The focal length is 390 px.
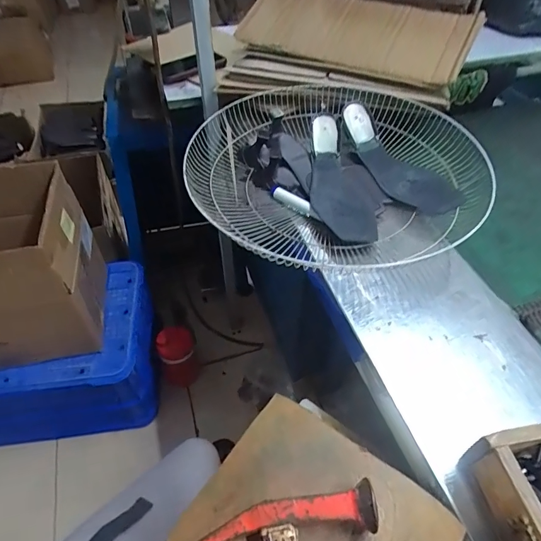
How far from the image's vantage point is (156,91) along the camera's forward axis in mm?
802

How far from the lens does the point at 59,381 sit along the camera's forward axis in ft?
3.134

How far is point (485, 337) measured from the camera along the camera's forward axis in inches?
17.83

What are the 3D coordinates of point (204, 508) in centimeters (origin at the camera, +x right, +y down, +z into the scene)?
(-5.3, 19.2, 31.6)

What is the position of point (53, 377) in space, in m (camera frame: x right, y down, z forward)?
(-0.529, 0.260, 0.956)

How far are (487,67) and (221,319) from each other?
112.1cm

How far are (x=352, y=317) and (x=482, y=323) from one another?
15.2cm

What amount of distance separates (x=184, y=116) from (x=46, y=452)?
103.6cm

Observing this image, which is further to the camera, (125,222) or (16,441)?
(125,222)

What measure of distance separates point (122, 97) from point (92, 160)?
601 mm

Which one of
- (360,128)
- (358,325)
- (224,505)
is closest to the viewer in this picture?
(224,505)

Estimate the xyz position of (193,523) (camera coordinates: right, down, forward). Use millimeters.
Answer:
(-61, 200, 311)

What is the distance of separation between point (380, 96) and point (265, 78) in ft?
0.667

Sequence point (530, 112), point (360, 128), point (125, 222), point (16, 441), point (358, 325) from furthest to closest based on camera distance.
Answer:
point (125, 222), point (16, 441), point (530, 112), point (360, 128), point (358, 325)

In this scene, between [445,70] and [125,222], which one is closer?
[445,70]

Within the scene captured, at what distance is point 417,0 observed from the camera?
0.716m

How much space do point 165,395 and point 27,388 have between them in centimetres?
42.2

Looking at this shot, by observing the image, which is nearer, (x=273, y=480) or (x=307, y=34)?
(x=273, y=480)

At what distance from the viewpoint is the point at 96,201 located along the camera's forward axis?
1.131 metres

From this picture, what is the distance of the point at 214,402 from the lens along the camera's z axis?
1.249 meters

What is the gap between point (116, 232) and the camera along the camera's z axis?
5.344ft

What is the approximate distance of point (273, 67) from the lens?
675mm

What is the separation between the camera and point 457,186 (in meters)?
0.584
